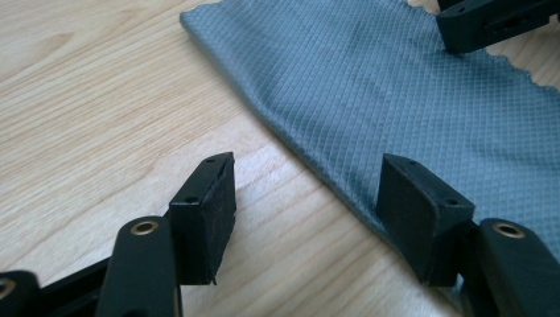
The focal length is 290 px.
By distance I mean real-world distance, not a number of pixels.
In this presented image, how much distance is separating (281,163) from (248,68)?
51 millimetres

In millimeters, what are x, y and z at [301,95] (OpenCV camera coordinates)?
(10, -29, 134)

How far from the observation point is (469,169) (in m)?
0.12

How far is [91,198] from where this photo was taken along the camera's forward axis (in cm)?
10.7

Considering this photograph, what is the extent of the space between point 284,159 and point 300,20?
89 millimetres

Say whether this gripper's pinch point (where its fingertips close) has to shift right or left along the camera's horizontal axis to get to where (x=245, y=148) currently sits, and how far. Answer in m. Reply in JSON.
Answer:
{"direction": "left", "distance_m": 0.024}

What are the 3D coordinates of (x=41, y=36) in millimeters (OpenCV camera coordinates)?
(-122, -63, 145)

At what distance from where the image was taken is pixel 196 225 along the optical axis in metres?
0.07

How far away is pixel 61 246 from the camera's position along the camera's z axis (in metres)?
0.10

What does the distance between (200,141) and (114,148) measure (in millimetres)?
35

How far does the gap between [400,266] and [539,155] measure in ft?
0.28

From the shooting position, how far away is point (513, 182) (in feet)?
0.39

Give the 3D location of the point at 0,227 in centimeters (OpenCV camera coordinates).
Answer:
(-9.8, 2.4, 10.0)

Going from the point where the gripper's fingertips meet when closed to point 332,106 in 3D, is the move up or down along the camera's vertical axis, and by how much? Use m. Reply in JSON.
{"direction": "up", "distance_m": 0.032}

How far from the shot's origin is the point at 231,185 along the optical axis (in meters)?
0.09

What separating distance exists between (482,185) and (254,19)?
13.7cm

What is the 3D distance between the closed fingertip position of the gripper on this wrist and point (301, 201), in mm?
9

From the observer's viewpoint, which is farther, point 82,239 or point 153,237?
point 82,239

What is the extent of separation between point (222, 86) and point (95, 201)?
7.2 centimetres

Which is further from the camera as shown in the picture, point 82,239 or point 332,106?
point 332,106

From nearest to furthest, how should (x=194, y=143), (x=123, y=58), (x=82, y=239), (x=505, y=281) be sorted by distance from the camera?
(x=505, y=281) < (x=82, y=239) < (x=194, y=143) < (x=123, y=58)

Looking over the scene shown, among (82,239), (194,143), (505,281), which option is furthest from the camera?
(194,143)

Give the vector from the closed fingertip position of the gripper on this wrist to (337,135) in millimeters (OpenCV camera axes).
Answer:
(15, -18, 11)

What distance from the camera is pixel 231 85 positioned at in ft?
0.45

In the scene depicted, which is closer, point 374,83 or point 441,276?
point 441,276

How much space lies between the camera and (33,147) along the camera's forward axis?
116 mm

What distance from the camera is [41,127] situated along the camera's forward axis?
120mm
